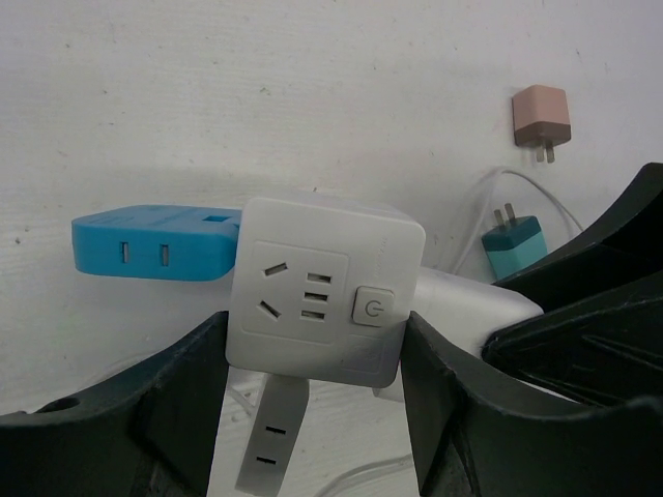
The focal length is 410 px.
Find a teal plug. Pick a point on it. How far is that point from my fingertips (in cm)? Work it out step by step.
Where the fingertips would meet: at (315, 318), depth ≈ 14.8 cm
Teal plug: at (514, 245), depth ≈ 29.8 cm
Forward = object depth - fingertip depth = 29.8 - 14.8 = 15.0 cm
Right of the fingertips ≈ 13.9 cm
Down from the fingertips ≈ -2.9 cm
Total distance = sqrt(forward^2 + right^2 + down^2) = sqrt(15.0^2 + 13.9^2 + (-2.9)^2) = 20.7 cm
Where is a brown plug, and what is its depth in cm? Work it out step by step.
Location: (542, 121)
Opposite edges: (540, 85), (543, 157)
Size in pixels = sqrt((543 - 540)^2 + (157 - 85)^2) = 72 px
Real size ≈ 5.9 cm
Distance = focal length * real size / size in pixels = 410 * 5.9 / 72 = 33.6 cm
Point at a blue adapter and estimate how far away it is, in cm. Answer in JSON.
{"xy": [155, 242], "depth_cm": 12.4}
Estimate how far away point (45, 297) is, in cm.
20.2
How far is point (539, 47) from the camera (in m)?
0.363
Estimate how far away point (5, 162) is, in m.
0.198
